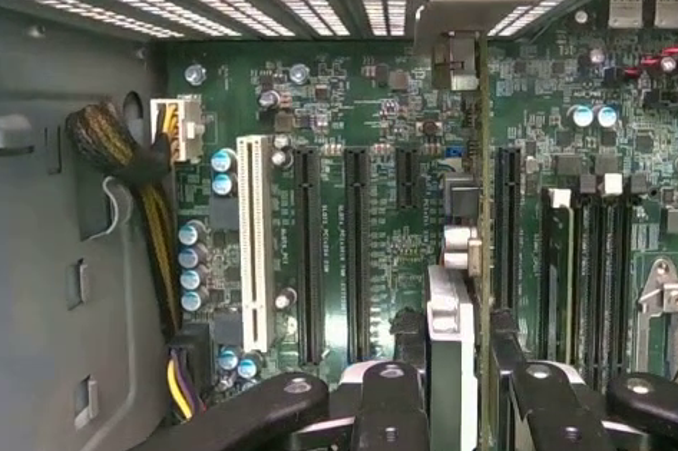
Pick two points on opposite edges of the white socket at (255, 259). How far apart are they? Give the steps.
Physical span ≈ 8.6 cm
Edge pixels: (254, 135), (257, 349)
Apparent span = √((257 - 254)² + (349 - 135)²) = 214 px
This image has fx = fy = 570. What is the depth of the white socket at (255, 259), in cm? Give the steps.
Distance from the camera = focal length × physical span / apparent span = 570 × 8.6 / 214 = 22.9 cm
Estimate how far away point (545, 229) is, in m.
0.23
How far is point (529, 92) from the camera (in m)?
0.23
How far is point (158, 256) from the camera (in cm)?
22.1
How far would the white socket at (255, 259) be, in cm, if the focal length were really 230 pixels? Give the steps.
Distance from the camera = focal length × physical span / apparent span = 230 × 8.6 / 214 = 9.2 cm
